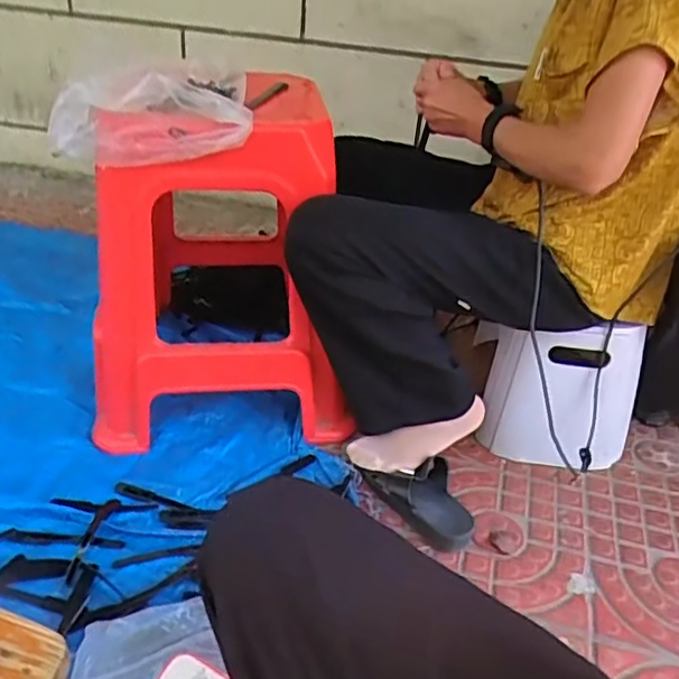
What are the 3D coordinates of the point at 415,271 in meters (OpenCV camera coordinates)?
(0.099, -0.089, 0.862)

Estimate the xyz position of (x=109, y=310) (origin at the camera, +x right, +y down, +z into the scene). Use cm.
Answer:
(-33.2, -4.1, 95.0)

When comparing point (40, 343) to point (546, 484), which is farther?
point (40, 343)

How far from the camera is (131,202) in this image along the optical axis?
0.85 metres

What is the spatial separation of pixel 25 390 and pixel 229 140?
24.12 inches

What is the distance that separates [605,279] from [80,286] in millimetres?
1093

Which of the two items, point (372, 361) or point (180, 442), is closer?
point (372, 361)

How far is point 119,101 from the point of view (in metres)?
0.84

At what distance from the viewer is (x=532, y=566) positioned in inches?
35.51

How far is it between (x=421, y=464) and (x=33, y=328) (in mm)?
831

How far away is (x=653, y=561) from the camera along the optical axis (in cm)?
92.4

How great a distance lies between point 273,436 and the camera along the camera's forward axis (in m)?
1.07

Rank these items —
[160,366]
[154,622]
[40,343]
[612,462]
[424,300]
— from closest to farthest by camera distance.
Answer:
[154,622], [424,300], [160,366], [612,462], [40,343]

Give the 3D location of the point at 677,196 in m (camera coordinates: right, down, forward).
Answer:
(0.435, -0.184, 0.850)

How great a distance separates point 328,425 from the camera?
1061mm

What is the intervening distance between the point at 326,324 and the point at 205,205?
1124 mm

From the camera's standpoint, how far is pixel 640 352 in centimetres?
99.2

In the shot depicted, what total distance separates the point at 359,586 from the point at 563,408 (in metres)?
0.70

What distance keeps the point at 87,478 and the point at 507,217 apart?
71.9 centimetres

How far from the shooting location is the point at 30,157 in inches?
80.01

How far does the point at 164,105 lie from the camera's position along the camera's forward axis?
839 mm

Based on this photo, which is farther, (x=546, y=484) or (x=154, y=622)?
(x=546, y=484)

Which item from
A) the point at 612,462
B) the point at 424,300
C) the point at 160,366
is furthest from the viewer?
the point at 612,462
